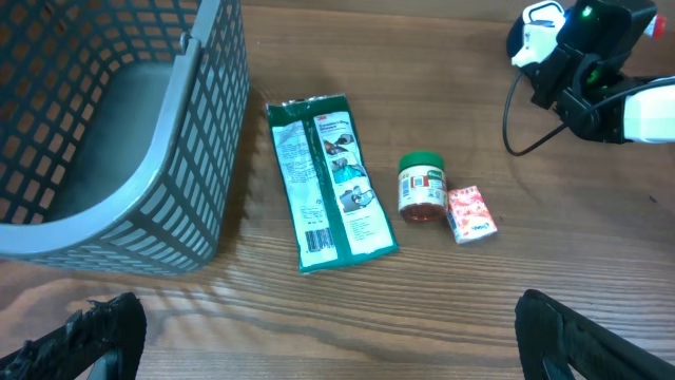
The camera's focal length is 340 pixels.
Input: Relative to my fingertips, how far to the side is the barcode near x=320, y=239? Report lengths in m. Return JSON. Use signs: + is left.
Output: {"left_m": 0.025}
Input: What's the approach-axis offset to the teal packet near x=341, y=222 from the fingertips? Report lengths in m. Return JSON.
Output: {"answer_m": 0.346}
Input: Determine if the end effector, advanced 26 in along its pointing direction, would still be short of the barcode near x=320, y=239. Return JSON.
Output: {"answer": false}
